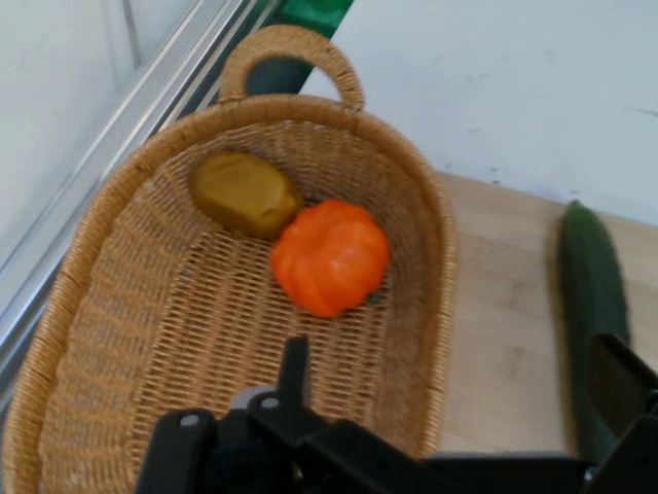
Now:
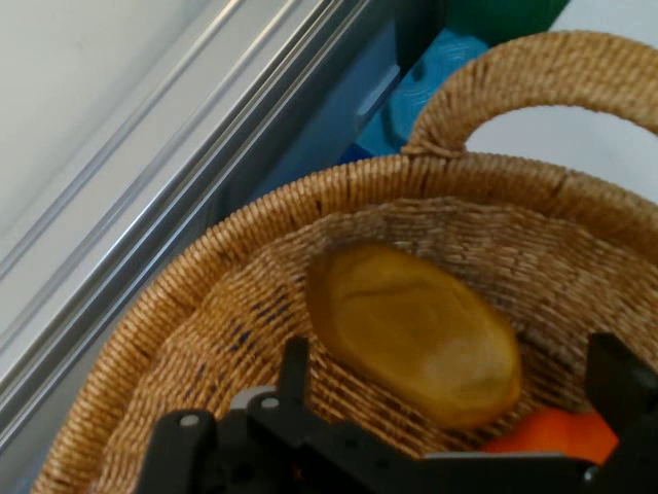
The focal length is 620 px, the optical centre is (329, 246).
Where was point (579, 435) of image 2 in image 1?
[316, 208]
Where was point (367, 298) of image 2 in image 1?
[211, 172]
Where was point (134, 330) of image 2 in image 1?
[97, 206]
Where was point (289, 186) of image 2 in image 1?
[165, 128]
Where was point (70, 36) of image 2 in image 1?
[49, 106]
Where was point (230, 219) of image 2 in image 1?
[138, 148]
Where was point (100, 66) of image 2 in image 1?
[68, 124]
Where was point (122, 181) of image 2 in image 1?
[90, 185]
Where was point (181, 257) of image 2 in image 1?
[116, 169]
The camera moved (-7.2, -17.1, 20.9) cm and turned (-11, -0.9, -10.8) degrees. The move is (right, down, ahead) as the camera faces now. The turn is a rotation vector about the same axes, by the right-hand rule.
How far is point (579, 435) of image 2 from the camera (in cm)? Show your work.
Match in image 1: (316, 208)
Lens distortion: small
Without the rotation = (316, 208) rotated by (11, 0.9, 10.8) degrees = (344, 85)
Shift in y = 85 - 435 = -350 px
Pixels from centre = 85 - 246 = -161 px
Depth = (focal length * move down - pixels from centre * move ahead) / shift = (620 * (-17.1) - (-161) * 20.9) / (-350) = (-10602 - (-3364.9)) / (-350) = -7237.1 / (-350) = 20.7 cm
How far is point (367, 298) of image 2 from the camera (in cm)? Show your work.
Match in image 1: (211, 172)
Lens distortion: small
Without the rotation = (211, 172) rotated by (11, 0.9, 10.8) degrees = (244, 27)
Shift in y = 27 - 298 = -271 px
Pixels from centre = 27 - 246 = -219 px
Depth = (focal length * move down - pixels from centre * move ahead) / shift = (620 * (-17.1) - (-219) * 20.9) / (-271) = (-10602 - (-4577.1)) / (-271) = -6024.9 / (-271) = 22.2 cm
